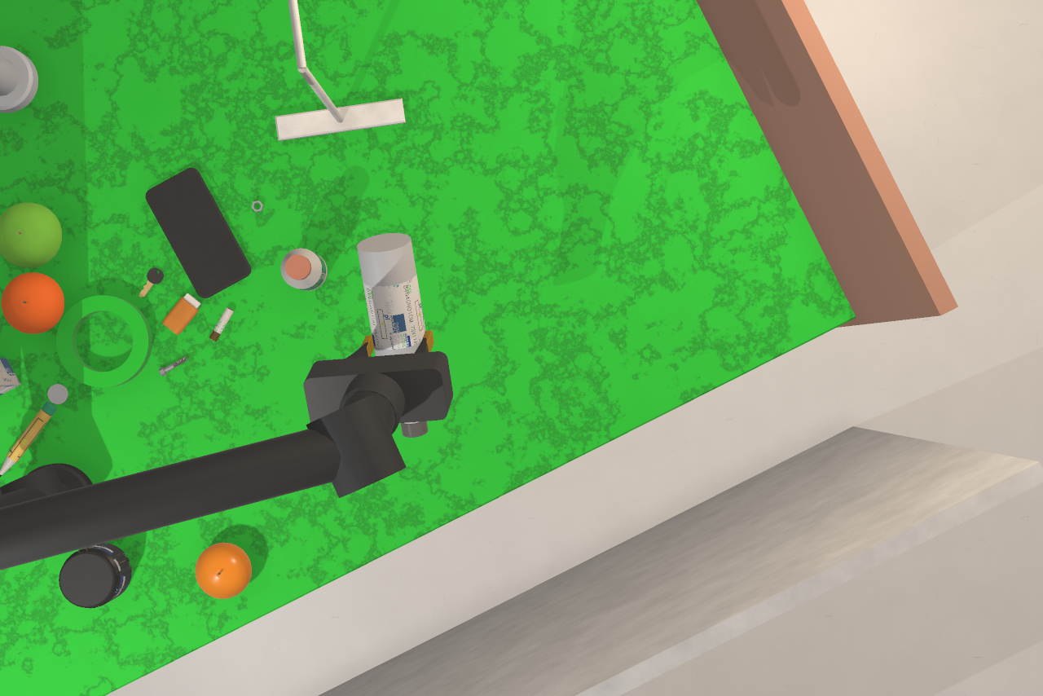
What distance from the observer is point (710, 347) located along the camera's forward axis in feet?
7.821

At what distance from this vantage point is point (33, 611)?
7.812 feet

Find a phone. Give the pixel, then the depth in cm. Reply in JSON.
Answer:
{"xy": [198, 232], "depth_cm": 237.7}

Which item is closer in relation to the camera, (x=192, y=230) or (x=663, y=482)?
(x=192, y=230)

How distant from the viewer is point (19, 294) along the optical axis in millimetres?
2316

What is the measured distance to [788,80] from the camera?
6.839 feet

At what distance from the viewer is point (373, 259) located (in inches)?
81.56

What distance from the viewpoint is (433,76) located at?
7.830 ft

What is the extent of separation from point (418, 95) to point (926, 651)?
4.105ft

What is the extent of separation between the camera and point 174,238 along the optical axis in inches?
93.57

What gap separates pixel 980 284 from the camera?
9.808ft

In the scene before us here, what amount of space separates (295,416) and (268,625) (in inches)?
27.75

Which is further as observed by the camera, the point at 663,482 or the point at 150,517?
the point at 663,482

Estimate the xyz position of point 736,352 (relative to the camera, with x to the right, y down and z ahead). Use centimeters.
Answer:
(26.8, 0.6, 238.4)

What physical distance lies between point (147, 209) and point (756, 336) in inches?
30.61

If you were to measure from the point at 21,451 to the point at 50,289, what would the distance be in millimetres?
209

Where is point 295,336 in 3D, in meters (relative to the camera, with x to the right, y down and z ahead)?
(-0.283, -0.015, 2.384)

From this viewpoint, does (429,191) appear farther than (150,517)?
Yes
